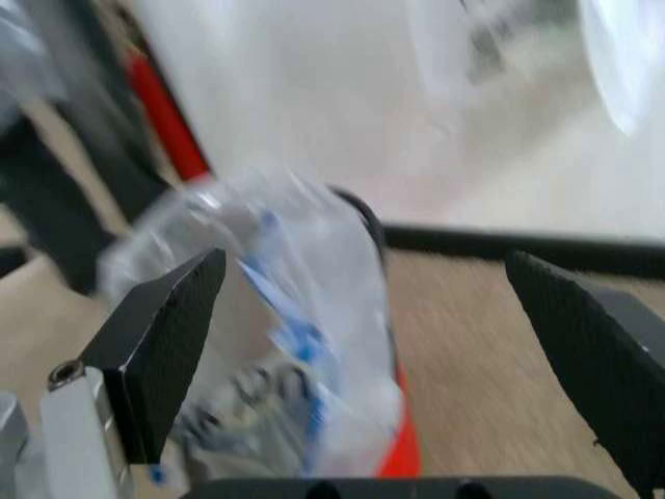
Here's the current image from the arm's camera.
**What's the range from the camera to the spot at pixel (35, 79) (centimetres)?**
about 62.8 cm

**For the spot at pixel (402, 206) and the spot at pixel (397, 29), whose distance to the camera is larger?**
the spot at pixel (402, 206)

**Camera distance of the spot at pixel (393, 139) (centimetres)?**
about 55.4 cm

**Tell me how far into the scene the spot at pixel (477, 443) sits, measured from the camera. [centimetres]**
about 42.3 cm

**Checking: how far is the spot at pixel (488, 248) from my camera right now (centimetres)?**
about 55.1 cm

**I'm wondering how far the spot at pixel (35, 79) is from the spot at pixel (491, 197). [centimetres]**
about 83.1 cm

**Distance, the spot at pixel (397, 29) to the spot at pixel (402, 206) (centimetres)?**
about 23.1 cm

**In this image, is the spot at pixel (491, 197) over 20 cm away from the camera?**
yes

